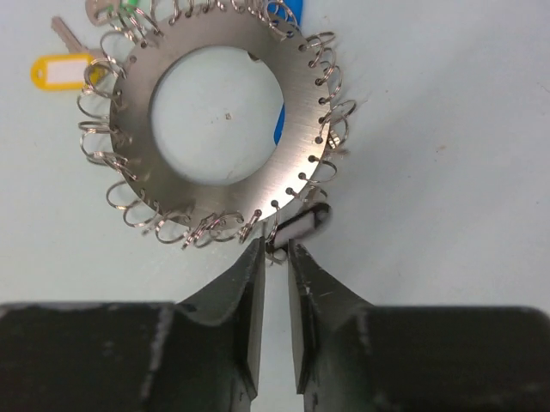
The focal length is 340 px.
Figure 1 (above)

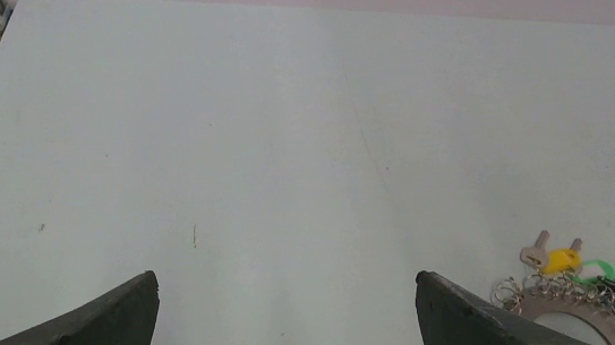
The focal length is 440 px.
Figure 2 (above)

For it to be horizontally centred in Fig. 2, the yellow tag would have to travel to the left.
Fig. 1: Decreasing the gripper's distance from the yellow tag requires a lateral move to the left.
